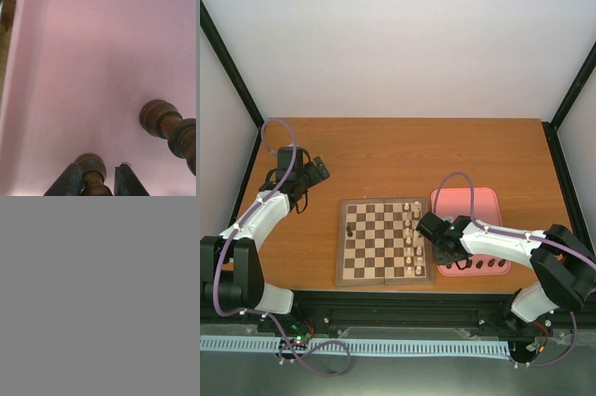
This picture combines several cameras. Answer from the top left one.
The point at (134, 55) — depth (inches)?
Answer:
approx. 4.0 inches
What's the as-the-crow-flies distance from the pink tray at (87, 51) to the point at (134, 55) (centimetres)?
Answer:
approx. 2.2 centimetres
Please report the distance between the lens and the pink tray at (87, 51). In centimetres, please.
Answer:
approx. 9.7 centimetres
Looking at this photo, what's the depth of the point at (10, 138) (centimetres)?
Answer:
approx. 9.6 centimetres
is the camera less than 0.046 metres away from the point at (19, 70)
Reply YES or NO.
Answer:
NO
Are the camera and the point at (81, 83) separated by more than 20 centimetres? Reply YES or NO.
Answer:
NO
